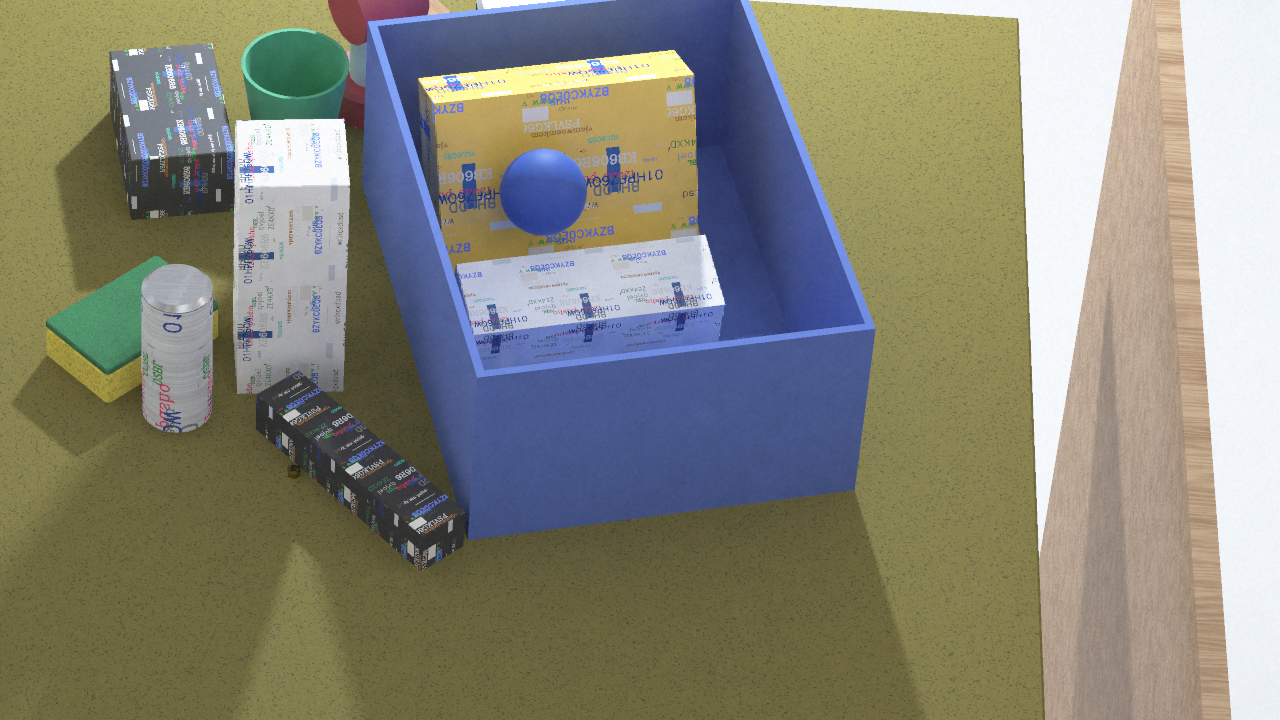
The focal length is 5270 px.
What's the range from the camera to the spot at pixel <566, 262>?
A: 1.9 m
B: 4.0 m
B
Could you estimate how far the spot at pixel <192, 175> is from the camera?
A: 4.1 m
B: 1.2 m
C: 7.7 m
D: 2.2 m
A
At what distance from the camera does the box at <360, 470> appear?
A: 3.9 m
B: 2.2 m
A
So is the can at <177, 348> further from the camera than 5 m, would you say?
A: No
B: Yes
A
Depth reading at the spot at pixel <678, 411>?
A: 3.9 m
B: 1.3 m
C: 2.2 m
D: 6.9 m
A
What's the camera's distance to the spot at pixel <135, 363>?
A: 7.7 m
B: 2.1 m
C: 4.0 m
C
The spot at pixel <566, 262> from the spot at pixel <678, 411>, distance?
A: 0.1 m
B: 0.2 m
B
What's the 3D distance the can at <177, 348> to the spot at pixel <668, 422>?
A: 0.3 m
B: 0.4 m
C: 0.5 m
B
